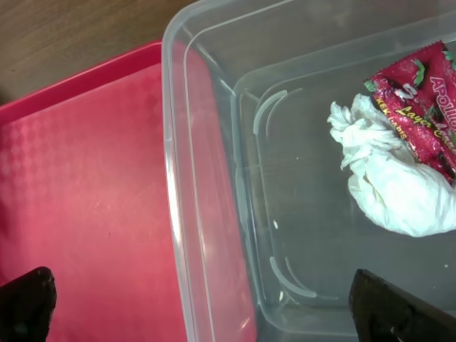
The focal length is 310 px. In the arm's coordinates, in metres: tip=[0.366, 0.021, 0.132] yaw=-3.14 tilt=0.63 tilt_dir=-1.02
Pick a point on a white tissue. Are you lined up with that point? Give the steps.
White tissue: at (405, 195)
Where the gripper would land if lowered straight down: (271, 236)
Error right in the image ≈ 0.076 m
Error up in the image ≈ 0.028 m
Image right, in the arm's axes = (cos(yaw), sin(yaw)) = (cos(-3.14), sin(-3.14)) = (-1.000, -0.002)
Image up, in the arm's axes = (-sin(yaw), cos(yaw)) = (0.002, -1.000)
Move = error right × image right + error up × image up = 0.076 × (-1.000, -0.002) + 0.028 × (0.002, -1.000) = (-0.076, -0.028) m
Goal = tip + move = (0.366, 0.021) + (-0.076, -0.028) = (0.290, -0.007) m
Distance to move = √((-0.076)² + (-0.028)²) = 0.081 m
Lined up (within 0.02 m)? 0.081 ≥ 0.02, so no
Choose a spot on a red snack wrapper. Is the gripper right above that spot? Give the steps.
Red snack wrapper: at (426, 99)
Where the gripper would land if lowered straight down: (271, 236)
Error right in the image ≈ 0.093 m
Error up in the image ≈ 0.083 m
Image right, in the arm's axes = (cos(yaw), sin(yaw)) = (cos(-3.14), sin(-3.14)) = (-1.000, -0.002)
Image up, in the arm's axes = (-sin(yaw), cos(yaw)) = (0.002, -1.000)
Move = error right × image right + error up × image up = 0.093 × (-1.000, -0.002) + 0.083 × (0.002, -1.000) = (-0.093, -0.083) m
Goal = tip + move = (0.366, 0.021) + (-0.093, -0.083) = (0.273, -0.062) m
Distance to move = √((-0.093)² + (-0.083)²) = 0.125 m
Lined up (within 0.02 m)? 0.125 ≥ 0.02, so no
